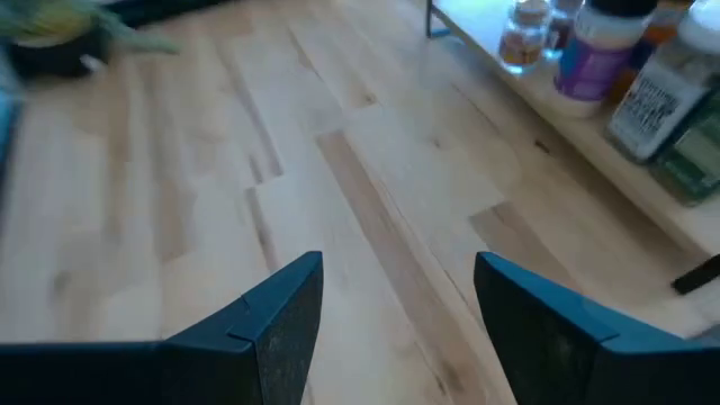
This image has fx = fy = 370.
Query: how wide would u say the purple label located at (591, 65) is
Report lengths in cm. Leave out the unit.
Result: 4.3
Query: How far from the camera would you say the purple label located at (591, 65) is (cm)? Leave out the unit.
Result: 28.1
